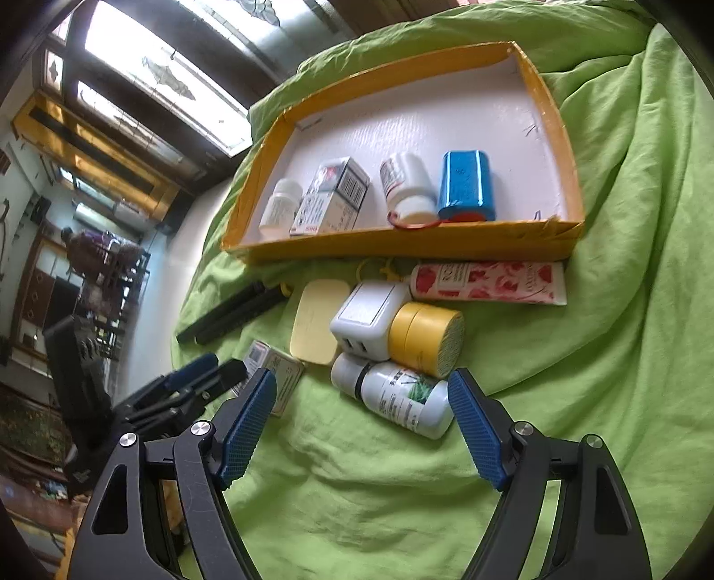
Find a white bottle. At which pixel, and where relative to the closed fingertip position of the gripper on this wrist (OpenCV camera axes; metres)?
(393,397), offset (0.017, 0.015, 0.013)

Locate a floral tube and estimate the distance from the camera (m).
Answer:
[487,281], 0.143 m

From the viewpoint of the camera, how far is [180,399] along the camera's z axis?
0.14 meters

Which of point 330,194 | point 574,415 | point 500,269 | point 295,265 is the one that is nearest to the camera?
point 574,415

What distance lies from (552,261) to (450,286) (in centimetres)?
6.6

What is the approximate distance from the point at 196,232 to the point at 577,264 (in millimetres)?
2280

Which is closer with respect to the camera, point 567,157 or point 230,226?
point 567,157

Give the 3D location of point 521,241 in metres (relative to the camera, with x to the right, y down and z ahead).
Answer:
(0.086, -0.032, 0.125)

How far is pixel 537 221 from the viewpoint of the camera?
108 millimetres

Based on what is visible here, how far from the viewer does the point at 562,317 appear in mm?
116

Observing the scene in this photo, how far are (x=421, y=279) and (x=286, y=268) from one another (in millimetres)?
142

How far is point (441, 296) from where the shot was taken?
0.515 feet

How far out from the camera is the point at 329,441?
16.1cm

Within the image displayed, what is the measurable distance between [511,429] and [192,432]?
101 millimetres

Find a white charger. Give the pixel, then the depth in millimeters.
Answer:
(371, 319), 155 millimeters

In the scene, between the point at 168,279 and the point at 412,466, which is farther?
the point at 168,279

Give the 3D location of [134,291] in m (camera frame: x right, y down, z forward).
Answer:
(-2.606, -0.132, 2.408)

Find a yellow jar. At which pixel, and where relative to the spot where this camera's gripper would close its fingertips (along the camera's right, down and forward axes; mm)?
(426, 337), offset (34, -18, 10)

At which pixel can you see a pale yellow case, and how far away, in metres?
(315,321), 0.196 metres

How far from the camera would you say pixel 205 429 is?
0.07m

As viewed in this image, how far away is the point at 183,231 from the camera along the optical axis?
6.838ft

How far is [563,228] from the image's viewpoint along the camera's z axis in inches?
4.13
